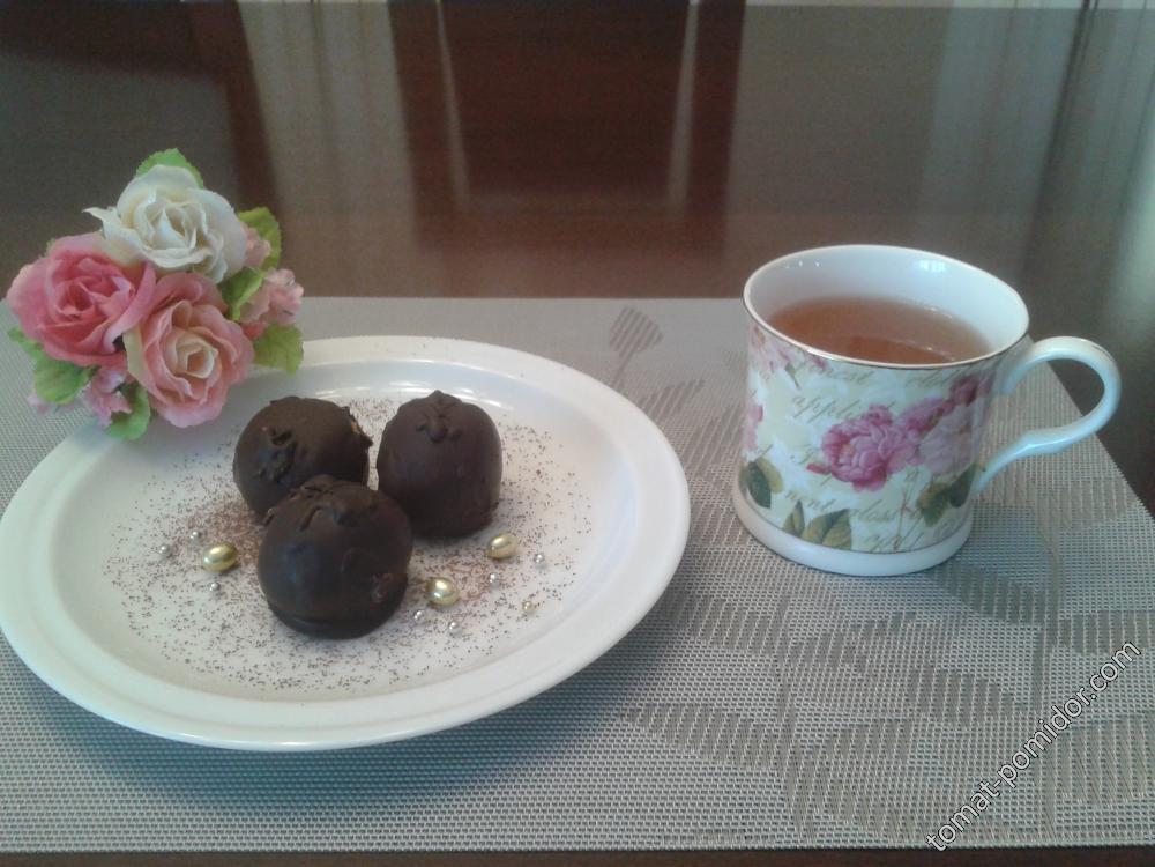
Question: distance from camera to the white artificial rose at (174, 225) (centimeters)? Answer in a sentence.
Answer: Seen from the camera, the white artificial rose at (174, 225) lies at a depth of 45 centimeters.

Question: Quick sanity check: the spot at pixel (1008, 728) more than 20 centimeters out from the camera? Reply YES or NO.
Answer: YES.

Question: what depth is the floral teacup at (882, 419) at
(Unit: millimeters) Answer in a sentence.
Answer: The floral teacup at (882, 419) has a depth from the camera of 383 millimeters.

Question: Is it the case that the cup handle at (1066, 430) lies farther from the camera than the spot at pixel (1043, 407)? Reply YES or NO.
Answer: NO.

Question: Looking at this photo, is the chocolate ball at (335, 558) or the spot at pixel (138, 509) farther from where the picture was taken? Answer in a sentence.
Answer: As for the chocolate ball at (335, 558) and the spot at pixel (138, 509), the farther away is the spot at pixel (138, 509).

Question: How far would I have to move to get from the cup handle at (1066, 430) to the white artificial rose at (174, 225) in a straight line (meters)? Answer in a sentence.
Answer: In the real scene, the cup handle at (1066, 430) and the white artificial rose at (174, 225) are separated by 0.29 meters, point to point.

